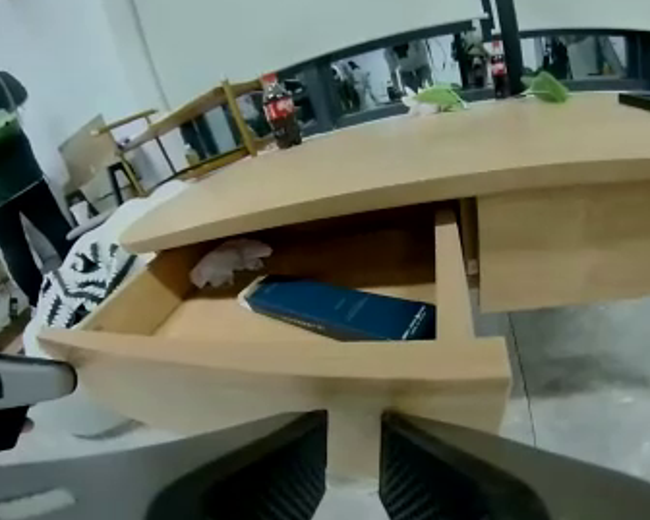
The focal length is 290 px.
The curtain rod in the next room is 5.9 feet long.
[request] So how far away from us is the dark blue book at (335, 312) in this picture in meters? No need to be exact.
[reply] 0.22
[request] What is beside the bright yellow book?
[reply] The book is dark blue, not yellow.
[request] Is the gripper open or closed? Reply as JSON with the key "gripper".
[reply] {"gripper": "open"}
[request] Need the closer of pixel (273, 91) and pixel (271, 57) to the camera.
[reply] pixel (273, 91)
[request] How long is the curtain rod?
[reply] The curtain rod is 5.9 feet long.
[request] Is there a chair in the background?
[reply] Yes, there is a wooden chair in the background.
